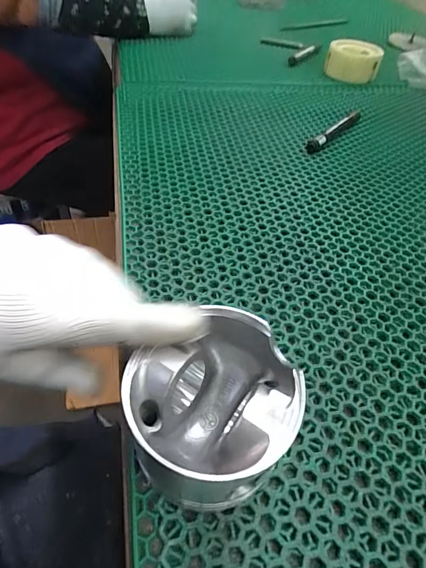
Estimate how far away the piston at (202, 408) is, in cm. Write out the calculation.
Opposite edges: (213, 304), (213, 511)
Physical span across the line of sight ≈ 11.2 cm
Span in the image = 511 - 304 = 207 px
Focal length ≈ 360 px
Depth = focal length × physical span / span in the image = 360 × 11.2 / 207 = 19.5 cm
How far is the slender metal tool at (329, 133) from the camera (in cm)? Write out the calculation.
Opposite edges: (305, 150), (360, 116)
Physical span across the line of sight ≈ 9.1 cm
Span in the image = √((360 - 305)² + (150 - 116)²) = 65 px
Depth = focal length × physical span / span in the image = 360 × 9.1 / 65 = 50.4 cm
